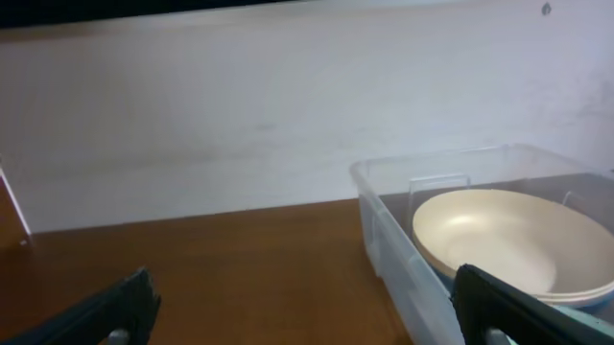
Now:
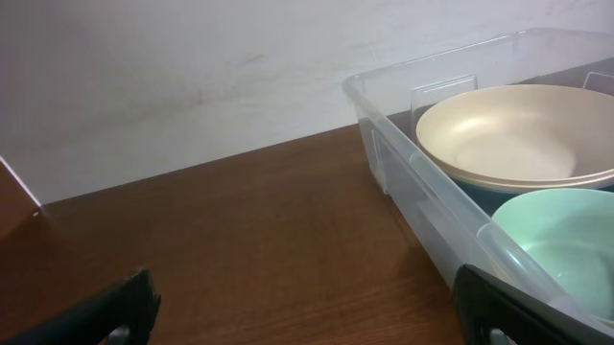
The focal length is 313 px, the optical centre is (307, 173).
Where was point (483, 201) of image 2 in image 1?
hidden
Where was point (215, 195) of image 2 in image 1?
[210, 250]
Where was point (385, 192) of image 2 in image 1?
[377, 274]
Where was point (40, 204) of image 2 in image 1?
[30, 232]
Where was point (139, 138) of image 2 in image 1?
[145, 182]
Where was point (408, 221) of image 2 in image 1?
[397, 309]
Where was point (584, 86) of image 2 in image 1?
[564, 203]
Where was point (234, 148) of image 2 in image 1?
[235, 204]
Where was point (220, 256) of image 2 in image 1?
[207, 318]
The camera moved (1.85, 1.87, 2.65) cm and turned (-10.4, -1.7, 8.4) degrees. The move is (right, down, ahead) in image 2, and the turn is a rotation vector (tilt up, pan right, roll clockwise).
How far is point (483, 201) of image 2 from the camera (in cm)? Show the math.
In image 1: hidden, so can't triangulate
Depth by eye ≈ 30.4 cm
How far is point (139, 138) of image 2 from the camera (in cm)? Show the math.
In image 1: (145, 182)
Lens distortion: small
With the camera's turn undone = (145, 182) rotated by (10.4, 1.7, -8.4) degrees = (155, 148)
Shift in x = 155 - 139 = 16 px
Pixels from centre = 155 - 307 = -152 px
Depth = (focal length × move right - pixels from centre × move ahead) / shift = (313 × 1.85 - (-152) × 2.65) / 16 = (579.05 - (-402.8)) / 16 = 981.85 / 16 = 61.4 cm
